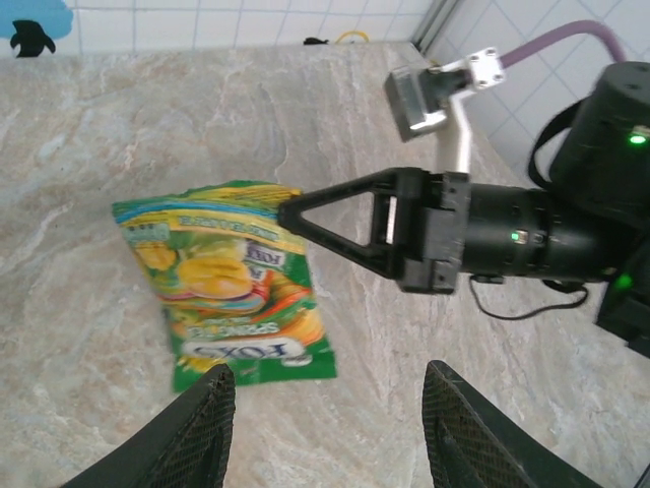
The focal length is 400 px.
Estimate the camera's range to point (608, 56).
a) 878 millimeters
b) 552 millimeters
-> b
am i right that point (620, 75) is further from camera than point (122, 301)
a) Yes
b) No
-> b
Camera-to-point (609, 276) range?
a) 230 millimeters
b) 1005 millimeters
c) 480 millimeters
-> a
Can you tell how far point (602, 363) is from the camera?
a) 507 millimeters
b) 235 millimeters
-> a
